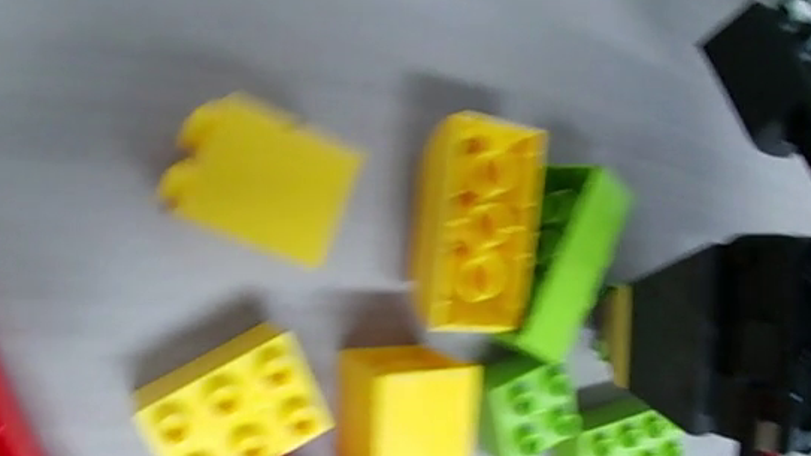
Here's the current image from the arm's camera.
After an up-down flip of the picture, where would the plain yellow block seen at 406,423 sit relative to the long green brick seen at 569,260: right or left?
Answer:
Left
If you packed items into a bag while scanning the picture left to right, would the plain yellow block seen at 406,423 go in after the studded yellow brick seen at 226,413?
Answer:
Yes
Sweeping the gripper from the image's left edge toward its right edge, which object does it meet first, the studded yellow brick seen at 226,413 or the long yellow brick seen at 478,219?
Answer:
The studded yellow brick
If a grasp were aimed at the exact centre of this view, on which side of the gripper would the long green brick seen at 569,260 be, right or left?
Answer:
Right
